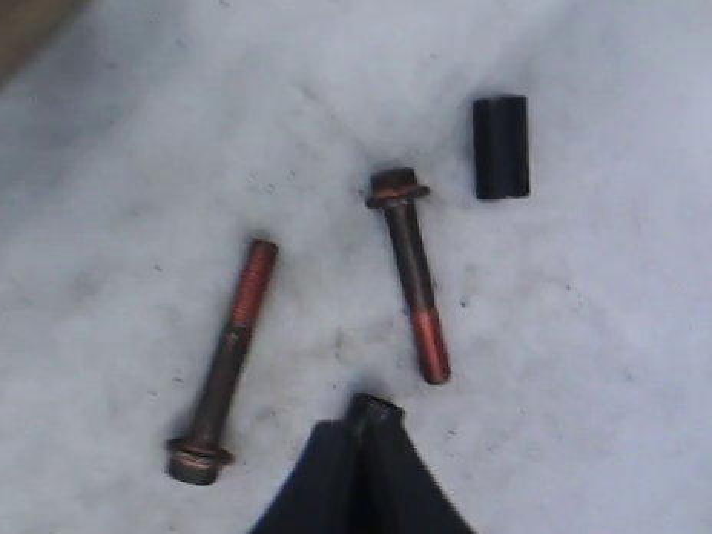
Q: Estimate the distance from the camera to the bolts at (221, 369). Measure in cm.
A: 22.6 centimeters
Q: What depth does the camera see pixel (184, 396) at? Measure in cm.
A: 23.2 centimeters
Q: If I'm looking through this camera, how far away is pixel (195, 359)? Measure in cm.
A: 23.2 centimeters
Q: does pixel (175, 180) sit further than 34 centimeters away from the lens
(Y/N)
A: N
